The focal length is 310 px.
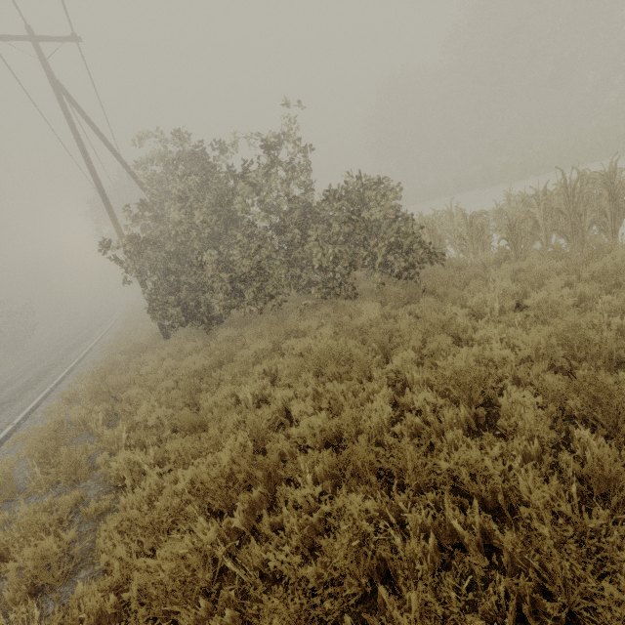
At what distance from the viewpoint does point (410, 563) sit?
2.44 meters

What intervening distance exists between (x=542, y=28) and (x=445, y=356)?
3283 cm

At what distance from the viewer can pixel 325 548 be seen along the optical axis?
9.55 ft

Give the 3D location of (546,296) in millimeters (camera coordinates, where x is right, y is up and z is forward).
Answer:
(3763, 259, 5027)

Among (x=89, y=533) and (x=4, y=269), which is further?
(x=4, y=269)

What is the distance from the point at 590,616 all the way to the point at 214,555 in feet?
10.1

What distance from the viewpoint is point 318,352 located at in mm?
6352

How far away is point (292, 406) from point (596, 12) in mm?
33241

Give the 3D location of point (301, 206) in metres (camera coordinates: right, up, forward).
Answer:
(-0.35, 3.33, 9.83)

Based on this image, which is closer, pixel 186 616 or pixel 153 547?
pixel 186 616

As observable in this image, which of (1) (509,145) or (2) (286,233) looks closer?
(2) (286,233)

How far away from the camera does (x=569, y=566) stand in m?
2.01

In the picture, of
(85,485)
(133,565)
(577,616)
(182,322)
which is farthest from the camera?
(182,322)

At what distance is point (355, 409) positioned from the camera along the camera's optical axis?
171 inches

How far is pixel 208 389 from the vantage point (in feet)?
24.3

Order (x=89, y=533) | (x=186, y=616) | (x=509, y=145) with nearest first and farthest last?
(x=186, y=616), (x=89, y=533), (x=509, y=145)

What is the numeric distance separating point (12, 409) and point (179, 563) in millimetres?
12876

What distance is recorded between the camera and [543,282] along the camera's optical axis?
6410mm

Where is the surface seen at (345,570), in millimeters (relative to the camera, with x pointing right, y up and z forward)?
(259, -2047, 2477)

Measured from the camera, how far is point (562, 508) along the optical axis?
2.24m

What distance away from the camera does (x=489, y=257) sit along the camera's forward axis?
7.79 meters
